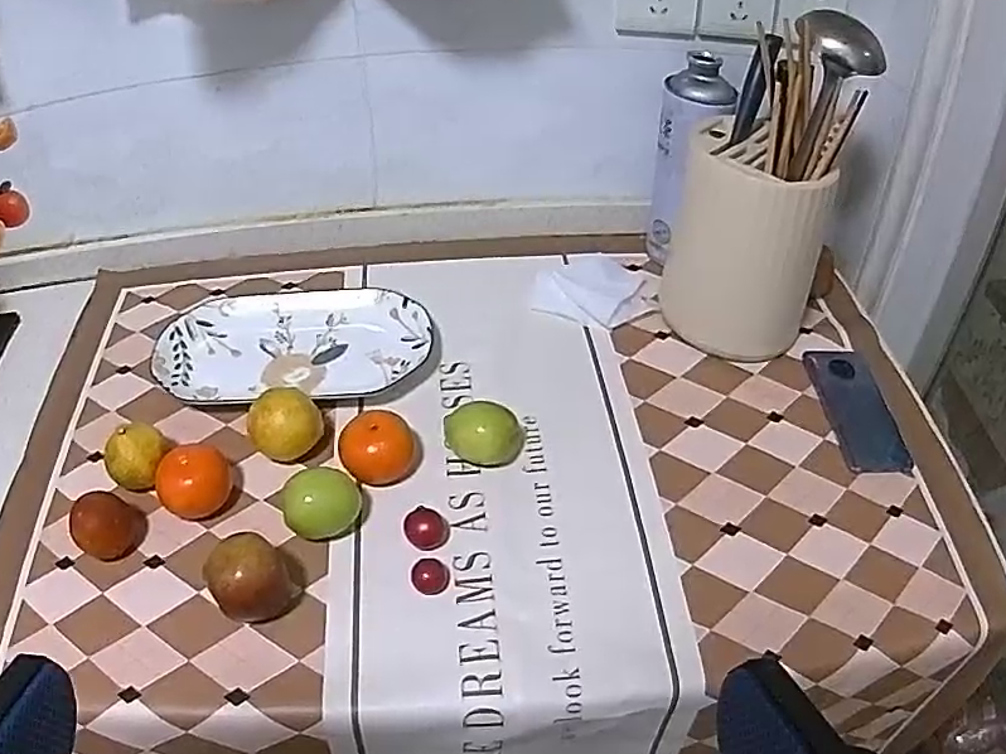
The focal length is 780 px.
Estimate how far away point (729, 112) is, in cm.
67.4
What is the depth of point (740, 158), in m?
0.615
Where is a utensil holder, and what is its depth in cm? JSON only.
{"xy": [746, 233], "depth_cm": 62.2}
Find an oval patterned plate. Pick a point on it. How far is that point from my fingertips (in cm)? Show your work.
Where the fingertips would meet: pixel (400, 654), depth: about 12.9 cm
Oval patterned plate: pixel (333, 342), depth: about 76.7 cm
Forward = object depth - fingertip depth = 76.7 - 12.9 = 63.8 cm
Right of the fingertips: about -6.1 cm
Down from the fingertips: about -13.3 cm
Straight-line distance = sqrt(forward^2 + right^2 + down^2) = sqrt(63.8^2 + (-6.1)^2 + (-13.3)^2) = 65.5 cm
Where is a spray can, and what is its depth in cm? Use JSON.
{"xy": [697, 91], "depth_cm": 67.8}
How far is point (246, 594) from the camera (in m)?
0.537
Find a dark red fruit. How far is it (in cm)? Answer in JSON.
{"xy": [424, 525], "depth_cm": 59.7}
